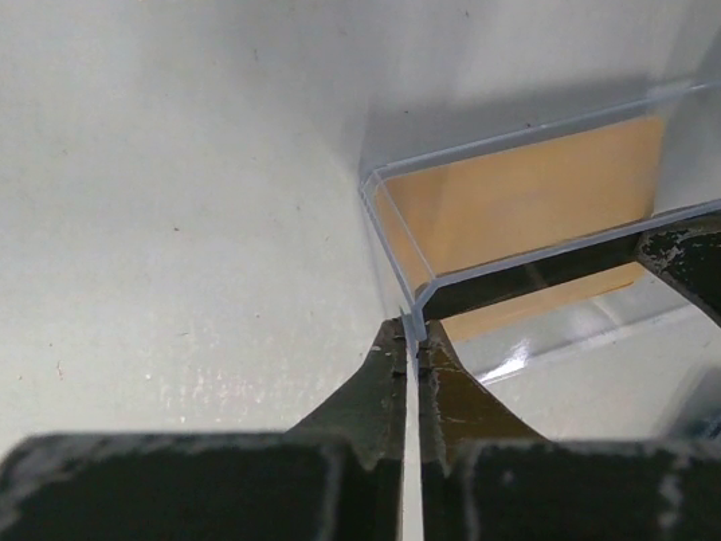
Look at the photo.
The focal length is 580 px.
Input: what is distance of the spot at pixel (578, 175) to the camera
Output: 17.1 centimetres
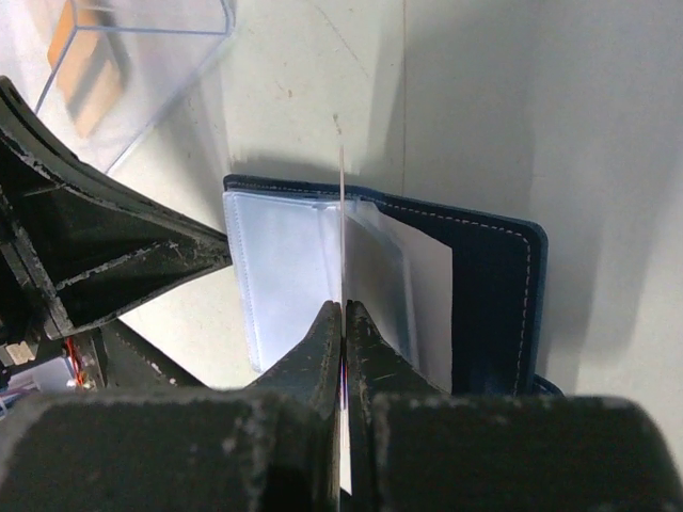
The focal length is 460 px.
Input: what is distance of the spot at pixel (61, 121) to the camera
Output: 35.2 centimetres
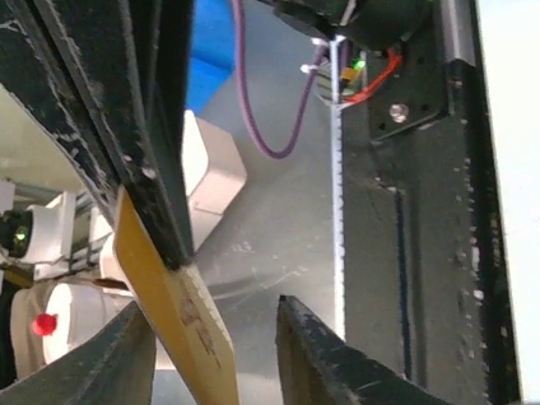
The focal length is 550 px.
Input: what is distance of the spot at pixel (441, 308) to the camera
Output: 38.9 centimetres
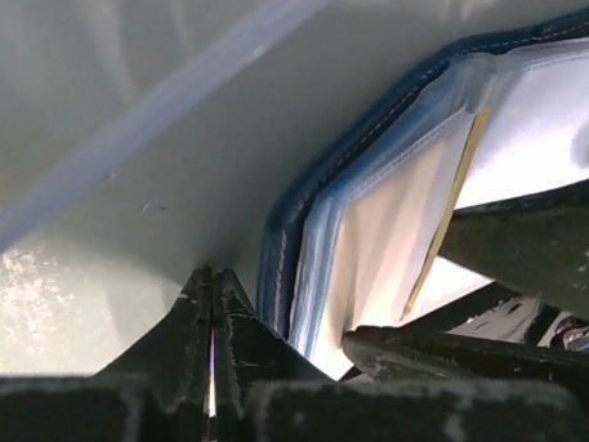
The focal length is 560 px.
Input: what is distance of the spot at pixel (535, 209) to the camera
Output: 14.9 centimetres
